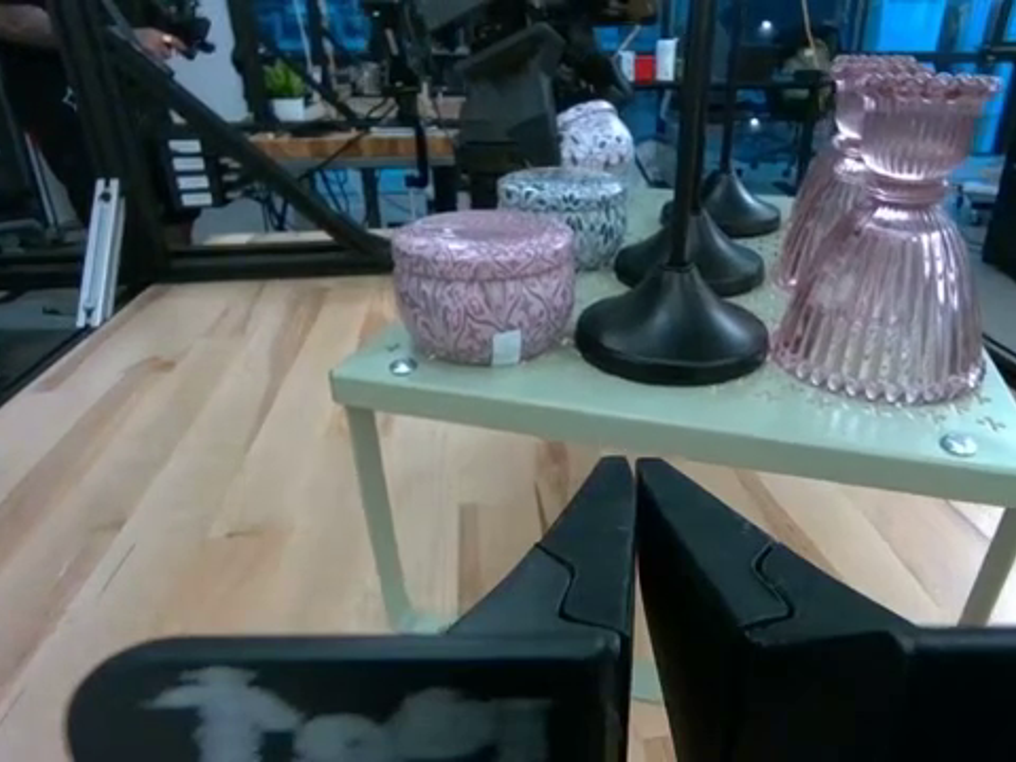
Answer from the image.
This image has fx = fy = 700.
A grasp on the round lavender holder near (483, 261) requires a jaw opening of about 58 millimetres.
